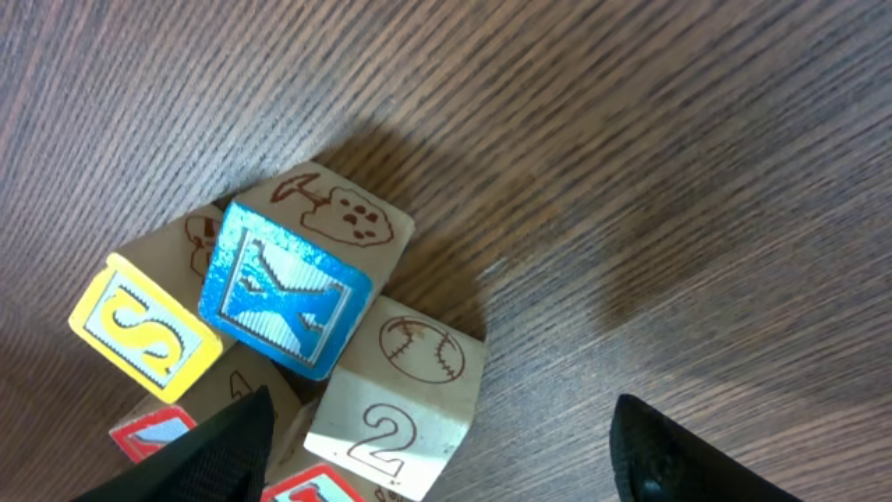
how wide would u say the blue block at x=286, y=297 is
~2.9 centimetres
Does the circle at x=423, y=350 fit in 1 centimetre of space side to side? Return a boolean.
False
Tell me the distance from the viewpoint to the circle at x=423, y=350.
~10.2 centimetres
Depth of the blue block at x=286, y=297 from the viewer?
~8.5 centimetres
